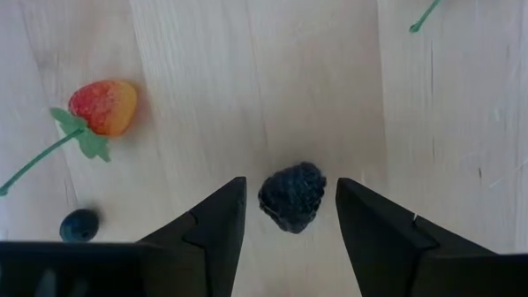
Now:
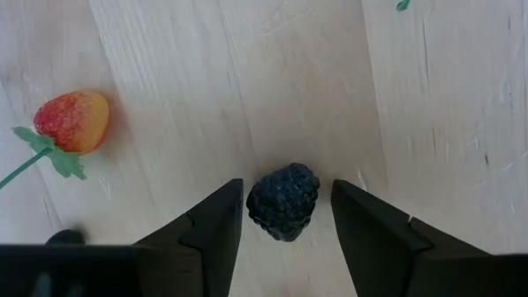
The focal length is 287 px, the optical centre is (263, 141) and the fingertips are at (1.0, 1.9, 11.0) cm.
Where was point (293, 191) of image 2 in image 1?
[303, 186]
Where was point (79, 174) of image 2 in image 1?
[104, 156]
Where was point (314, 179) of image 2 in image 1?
[322, 179]
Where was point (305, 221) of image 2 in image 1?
[312, 215]
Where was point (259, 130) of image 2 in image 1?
[273, 128]
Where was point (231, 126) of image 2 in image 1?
[249, 123]
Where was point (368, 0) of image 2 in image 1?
[384, 20]
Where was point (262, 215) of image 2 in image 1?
[273, 205]
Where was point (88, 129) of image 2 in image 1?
[118, 115]
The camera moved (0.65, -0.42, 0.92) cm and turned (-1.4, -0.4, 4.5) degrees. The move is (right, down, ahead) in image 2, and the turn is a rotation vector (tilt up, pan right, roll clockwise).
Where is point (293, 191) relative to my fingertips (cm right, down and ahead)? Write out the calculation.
Match in image 1: (303, 186)
Lens distortion: small
Without the rotation = (303, 186) rotated by (1.4, 0.4, -4.5) degrees = (308, 176)
Parallax in x = 308 - 293 = 15 px
Pixels from centre = 308 - 263 = 45 px
Depth = (focal length * move right - pixels from centre * move ahead) / parallax = (287 * 0.65 - 45 * 0.92) / 15 = (186.55 - 41.4) / 15 = 145.15 / 15 = 9.7 cm
Right of the camera = (x - centre x) * depth / focal length = (293 - 263) * 9.7 / 287 = 1.0 cm
Down from the camera = (y - centre y) * depth / focal length = (191 - 141) * 9.7 / 287 = 1.7 cm
From the fingertips = (right, down, depth) - fingertips = (1.0, 1.7, 9.7) - (1.0, 1.9, 11.0) = (0.0, -0.2, -1.3) cm
Is that point where the fingertips would close? yes
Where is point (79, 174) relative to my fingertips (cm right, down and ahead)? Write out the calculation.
Match in image 1: (104, 156)
Lens distortion: small
Without the rotation = (104, 156) rotated by (1.4, 0.4, -4.5) degrees = (108, 161)
Parallax in x = 108 - 79 = 29 px
Pixels from centre = 108 - 263 = -155 px
Depth = (focal length * move right - pixels from centre * move ahead) / parallax = (287 * 0.65 - (-155) * 0.92) / 29 = (186.55 - (-142.6)) / 29 = 329.15 / 29 = 11.3 cm
Right of the camera = (x - centre x) * depth / focal length = (79 - 263) * 11.3 / 287 = -7.2 cm
Down from the camera = (y - centre y) * depth / focal length = (174 - 141) * 11.3 / 287 = 1.3 cm
From the fingertips = (right, down, depth) - fingertips = (-7.2, 1.3, 11.3) - (1.0, 1.9, 11.0) = (-8.2, -0.6, 0.3) cm
Is that point where the fingertips would close? no
